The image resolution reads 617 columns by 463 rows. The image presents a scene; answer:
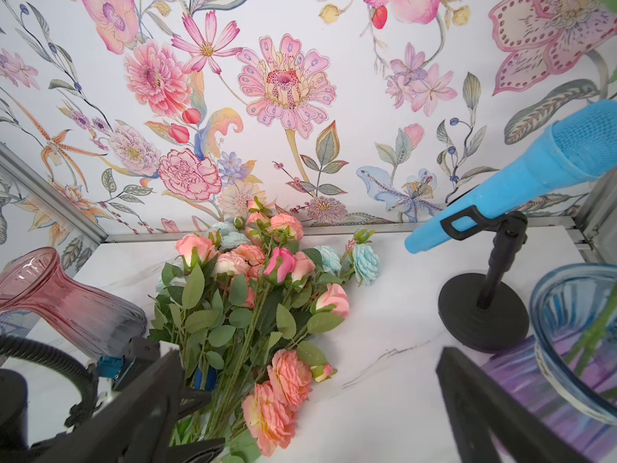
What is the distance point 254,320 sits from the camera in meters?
0.42

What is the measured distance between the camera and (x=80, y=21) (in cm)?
37.3

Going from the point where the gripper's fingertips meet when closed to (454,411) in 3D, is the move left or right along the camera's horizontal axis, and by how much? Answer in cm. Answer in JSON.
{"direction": "right", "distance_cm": 4.9}

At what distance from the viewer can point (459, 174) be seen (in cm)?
44.8

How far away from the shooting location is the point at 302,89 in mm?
388

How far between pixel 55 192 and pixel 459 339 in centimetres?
97.7

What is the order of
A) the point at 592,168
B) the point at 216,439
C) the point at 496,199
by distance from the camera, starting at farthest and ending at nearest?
the point at 216,439 → the point at 496,199 → the point at 592,168

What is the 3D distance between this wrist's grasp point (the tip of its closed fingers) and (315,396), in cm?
33.1

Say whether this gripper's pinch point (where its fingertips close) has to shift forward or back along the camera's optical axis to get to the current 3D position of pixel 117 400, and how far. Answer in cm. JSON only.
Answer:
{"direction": "back", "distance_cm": 2.6}

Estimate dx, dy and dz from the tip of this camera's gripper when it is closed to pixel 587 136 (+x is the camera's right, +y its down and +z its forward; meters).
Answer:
(0.191, -0.108, 0.077)

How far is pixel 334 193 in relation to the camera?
0.53 meters

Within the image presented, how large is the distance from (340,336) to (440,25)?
1.386ft

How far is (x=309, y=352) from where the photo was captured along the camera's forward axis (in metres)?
0.38

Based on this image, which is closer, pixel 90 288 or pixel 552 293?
pixel 552 293

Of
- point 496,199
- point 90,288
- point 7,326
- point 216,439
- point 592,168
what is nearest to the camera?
point 592,168

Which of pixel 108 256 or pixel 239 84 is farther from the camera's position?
pixel 108 256

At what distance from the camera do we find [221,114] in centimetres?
44.1

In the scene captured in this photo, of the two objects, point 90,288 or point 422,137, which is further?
point 90,288

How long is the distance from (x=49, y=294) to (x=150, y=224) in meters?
0.37

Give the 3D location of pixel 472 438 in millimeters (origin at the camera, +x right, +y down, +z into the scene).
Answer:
(51, 60, 82)

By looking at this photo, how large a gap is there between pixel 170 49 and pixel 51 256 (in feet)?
1.15

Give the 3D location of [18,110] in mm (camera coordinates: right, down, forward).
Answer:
(-588, -228, 516)

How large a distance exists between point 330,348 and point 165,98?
47.6 cm

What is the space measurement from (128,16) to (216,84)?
136mm

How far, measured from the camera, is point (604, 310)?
184 mm

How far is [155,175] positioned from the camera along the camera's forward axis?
579 mm

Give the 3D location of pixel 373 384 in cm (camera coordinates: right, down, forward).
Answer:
(9.1, 19.9, 37.1)
